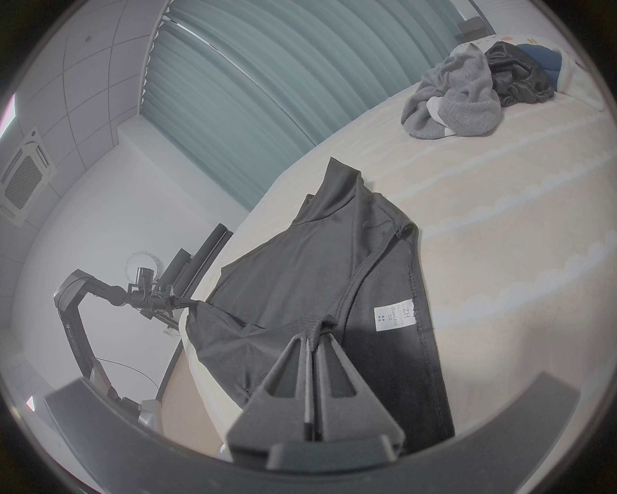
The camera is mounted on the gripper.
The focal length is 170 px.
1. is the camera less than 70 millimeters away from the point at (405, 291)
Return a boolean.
False
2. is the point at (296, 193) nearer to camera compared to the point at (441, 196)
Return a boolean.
False
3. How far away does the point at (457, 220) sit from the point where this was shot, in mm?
About 117 millimeters from the camera.
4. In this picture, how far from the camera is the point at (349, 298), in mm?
Its depth is about 149 millimeters.
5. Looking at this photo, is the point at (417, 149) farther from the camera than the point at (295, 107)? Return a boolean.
False
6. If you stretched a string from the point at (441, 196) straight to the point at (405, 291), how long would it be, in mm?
Straight line: 111 millimeters.
